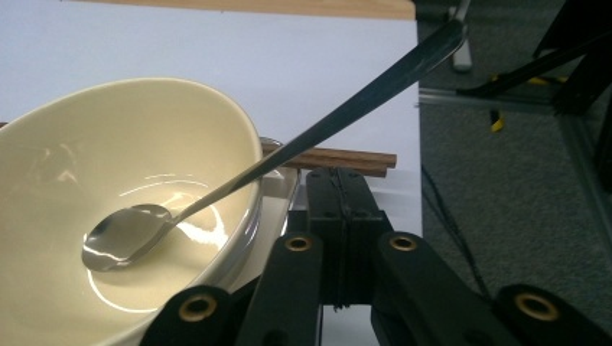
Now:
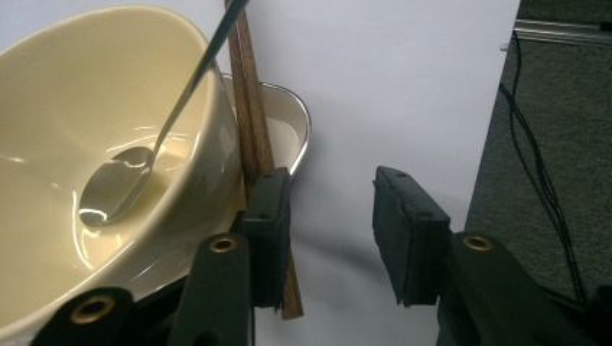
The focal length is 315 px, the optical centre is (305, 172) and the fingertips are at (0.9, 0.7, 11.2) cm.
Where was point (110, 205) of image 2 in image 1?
[123, 248]
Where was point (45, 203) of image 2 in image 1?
[47, 244]
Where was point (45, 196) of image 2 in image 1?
[47, 237]
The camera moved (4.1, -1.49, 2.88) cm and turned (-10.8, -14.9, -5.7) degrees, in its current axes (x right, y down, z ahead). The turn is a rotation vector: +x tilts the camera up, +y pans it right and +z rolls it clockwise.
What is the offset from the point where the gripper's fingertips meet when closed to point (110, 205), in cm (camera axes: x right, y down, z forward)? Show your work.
In image 1: (123, 248)
Lens distortion: small
Without the rotation = (123, 248) rotated by (10.8, 14.9, 5.7) degrees = (220, 170)
Disparity in x = 220 − 110 = 110 px
Pixels from centre = 220 − 305 = -85 px
Depth = (focal length × move right − pixels from centre × move ahead) / disparity = (315 × 4.1 − (-85) × 2.88) / 110 = (1291.5 − (-244.8)) / 110 = 1536.3 / 110 = 14.0 cm
Right of the camera = (x − centre x) × depth / focal length = (110 − 305) × 14.0 / 315 = -8.7 cm
Down from the camera = (y − centre y) × depth / focal length = (205 − 172) × 14.0 / 315 = 1.5 cm
From the fingertips = (right, down, depth) − fingertips = (-8.7, 1.5, 14.0) − (0.9, 0.7, 11.2) = (-9.6, 0.8, 2.8) cm
Between the fingers? no
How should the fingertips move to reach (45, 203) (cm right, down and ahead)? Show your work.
In image 1: (47, 244)
Lens distortion: small
Without the rotation = (47, 244) rotated by (10.8, 14.9, 5.7) degrees = (163, 159)
Disparity in x = 163 − 45 = 118 px
Pixels from centre = 163 − 305 = -142 px
Depth = (focal length × move right − pixels from centre × move ahead) / disparity = (315 × 4.1 − (-142) × 2.88) / 118 = (1291.5 − (-408.96)) / 118 = 1700.46 / 118 = 14.4 cm
Right of the camera = (x − centre x) × depth / focal length = (45 − 305) × 14.4 / 315 = -11.9 cm
Down from the camera = (y − centre y) × depth / focal length = (203 − 172) × 14.4 / 315 = 1.4 cm
From the fingertips = (right, down, depth) − fingertips = (-11.9, 1.4, 14.4) − (0.9, 0.7, 11.2) = (-12.8, 0.7, 3.2) cm
Between the fingers? no
